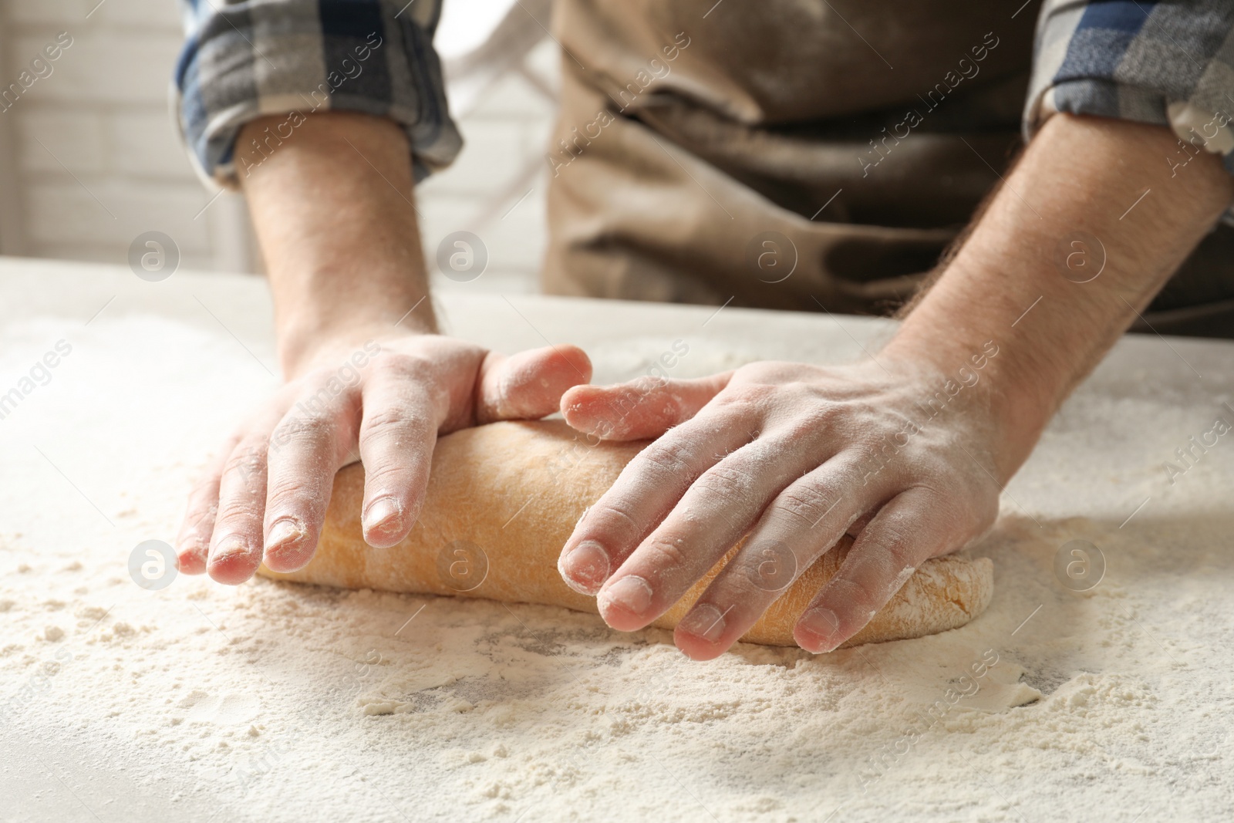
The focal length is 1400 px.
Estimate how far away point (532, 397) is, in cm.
57.8
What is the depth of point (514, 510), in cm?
55.3
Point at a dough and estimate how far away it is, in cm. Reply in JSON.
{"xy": [537, 514], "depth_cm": 55.1}
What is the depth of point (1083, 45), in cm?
60.8
